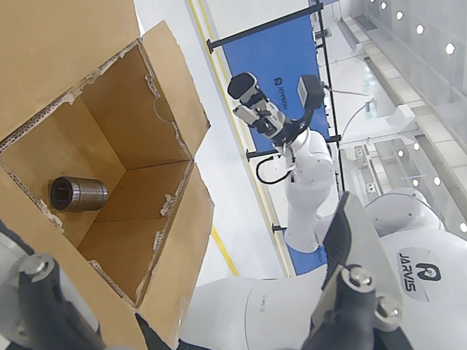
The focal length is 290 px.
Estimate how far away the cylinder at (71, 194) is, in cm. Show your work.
Actual span ~ 8.4 cm
Opposite edges: (49, 194), (108, 194)
Span in pixels = 108 - 49 = 59 px
Depth = focal length * actual span / span in pixels = 290 * 8.4 / 59 = 41.3 cm
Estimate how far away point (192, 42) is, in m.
2.750
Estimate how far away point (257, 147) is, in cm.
371.0
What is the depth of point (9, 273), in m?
0.078
